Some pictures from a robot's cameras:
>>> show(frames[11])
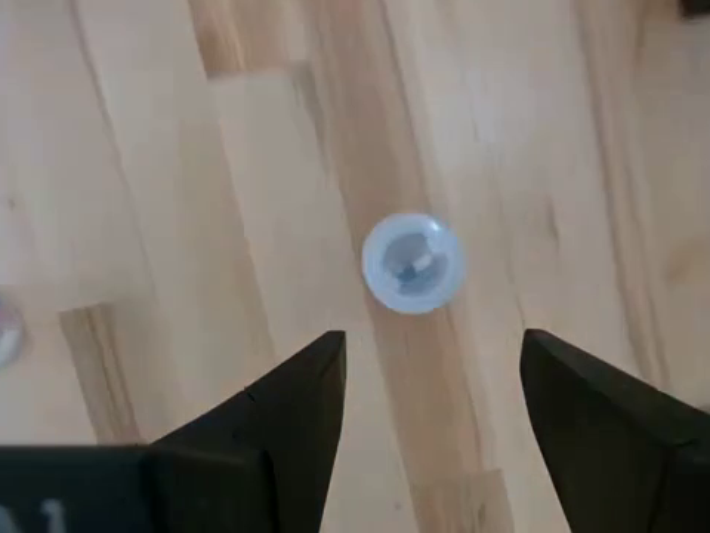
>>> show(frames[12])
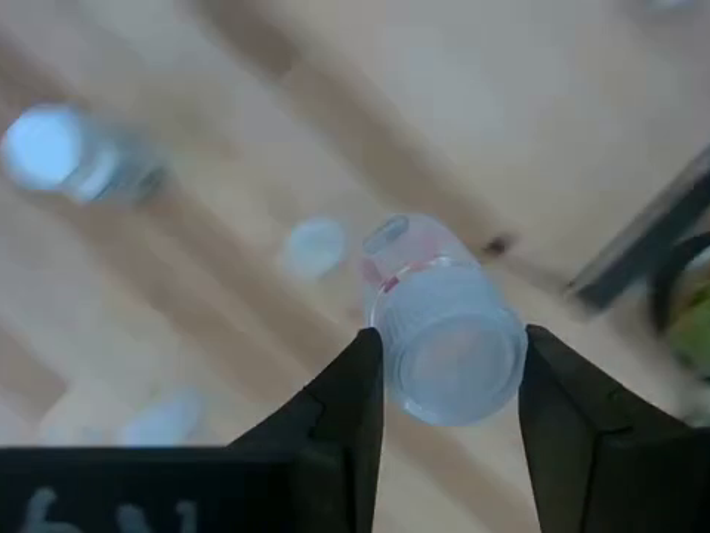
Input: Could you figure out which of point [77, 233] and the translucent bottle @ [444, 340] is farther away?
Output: point [77, 233]
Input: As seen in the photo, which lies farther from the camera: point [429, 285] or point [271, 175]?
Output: point [271, 175]
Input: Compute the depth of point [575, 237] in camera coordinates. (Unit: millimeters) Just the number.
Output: 330
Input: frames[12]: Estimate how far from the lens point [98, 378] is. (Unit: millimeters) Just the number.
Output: 381
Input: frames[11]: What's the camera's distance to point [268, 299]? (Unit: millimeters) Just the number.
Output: 214
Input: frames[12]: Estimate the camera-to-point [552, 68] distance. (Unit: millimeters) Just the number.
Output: 317
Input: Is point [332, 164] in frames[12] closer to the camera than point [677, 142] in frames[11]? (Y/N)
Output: N.
